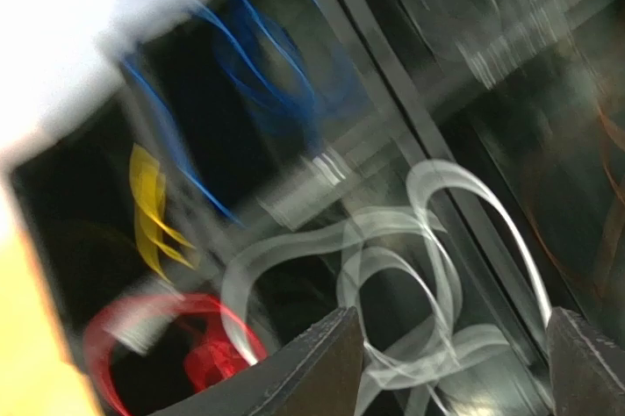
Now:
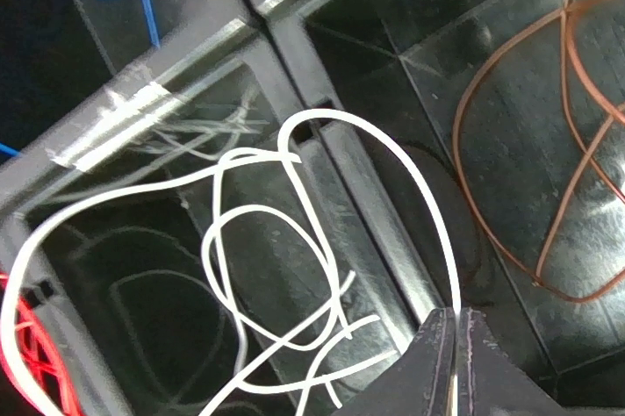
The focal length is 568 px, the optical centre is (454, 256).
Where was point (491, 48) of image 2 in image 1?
[549, 138]
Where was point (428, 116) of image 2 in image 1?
[509, 187]
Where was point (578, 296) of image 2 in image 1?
out of view
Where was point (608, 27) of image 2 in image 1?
out of view
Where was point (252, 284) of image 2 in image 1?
[381, 324]
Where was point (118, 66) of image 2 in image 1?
[289, 176]
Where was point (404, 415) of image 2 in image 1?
on the gripper
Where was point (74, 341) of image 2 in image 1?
[276, 347]
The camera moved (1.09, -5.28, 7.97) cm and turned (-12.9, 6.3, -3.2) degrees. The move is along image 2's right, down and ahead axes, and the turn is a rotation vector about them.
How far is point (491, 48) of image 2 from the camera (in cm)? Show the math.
Same point in image 1: (549, 138)
Lens distortion: small
Corrected for the turn = (549, 138) rotated by (12.9, -6.3, 3.2) degrees = (501, 2)
Shift in y = 2 − 48 = -46 px
Pixels from centre = 2 − 256 = -254 px
Depth = (focal length × move down − pixels from centre × move ahead) ÷ shift = (568 × (-5.28) − (-254) × 7.97) ÷ (-46) = (-2999.04 − (-2024.38)) ÷ (-46) = -974.66 ÷ (-46) = 21.2 cm
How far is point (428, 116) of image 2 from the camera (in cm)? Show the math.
Same point in image 1: (509, 187)
Lens distortion: small
Corrected for the turn = (509, 187) rotated by (12.9, -6.3, 3.2) degrees = (455, 54)
Shift in y = 54 − 116 = -62 px
Pixels from centre = 54 − 256 = -202 px
Depth = (focal length × move down − pixels from centre × move ahead) ÷ shift = (568 × (-5.28) − (-202) × 7.97) ÷ (-62) = (-2999.04 − (-1609.94)) ÷ (-62) = -1389.1 ÷ (-62) = 22.4 cm
